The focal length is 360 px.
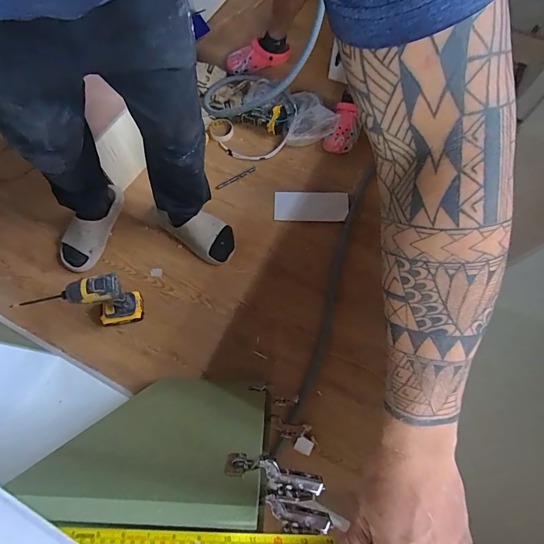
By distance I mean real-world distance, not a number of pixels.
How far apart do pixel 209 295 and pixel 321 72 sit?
925 millimetres

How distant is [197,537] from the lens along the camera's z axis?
1.184 feet

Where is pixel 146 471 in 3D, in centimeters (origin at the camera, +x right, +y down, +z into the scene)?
(-15.8, 25.0, 44.9)

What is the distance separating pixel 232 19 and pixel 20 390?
155.5 centimetres

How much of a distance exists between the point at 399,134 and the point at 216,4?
1.72 metres

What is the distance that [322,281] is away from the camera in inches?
42.67

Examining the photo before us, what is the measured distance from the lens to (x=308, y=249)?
1111 mm

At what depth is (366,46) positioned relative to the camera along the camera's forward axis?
196mm

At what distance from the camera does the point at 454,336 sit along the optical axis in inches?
10.31

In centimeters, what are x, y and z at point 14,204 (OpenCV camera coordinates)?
(-86.5, -22.5, 116.5)

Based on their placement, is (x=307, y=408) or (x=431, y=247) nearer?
(x=431, y=247)

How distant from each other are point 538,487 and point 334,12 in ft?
4.34

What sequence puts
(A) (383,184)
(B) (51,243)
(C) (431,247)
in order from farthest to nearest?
1. (B) (51,243)
2. (A) (383,184)
3. (C) (431,247)

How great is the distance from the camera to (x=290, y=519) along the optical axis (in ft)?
1.47

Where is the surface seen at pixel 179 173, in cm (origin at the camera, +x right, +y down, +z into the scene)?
(-21.6, -22.8, 81.7)

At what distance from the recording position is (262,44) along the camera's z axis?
1.31 m

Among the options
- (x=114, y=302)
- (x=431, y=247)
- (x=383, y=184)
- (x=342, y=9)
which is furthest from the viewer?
(x=114, y=302)

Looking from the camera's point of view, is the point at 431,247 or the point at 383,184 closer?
the point at 431,247

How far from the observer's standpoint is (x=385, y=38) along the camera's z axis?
186mm

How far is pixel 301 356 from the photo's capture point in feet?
3.27

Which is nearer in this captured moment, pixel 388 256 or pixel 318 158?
pixel 388 256

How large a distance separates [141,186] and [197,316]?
0.49 m

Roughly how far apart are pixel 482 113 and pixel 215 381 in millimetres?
906
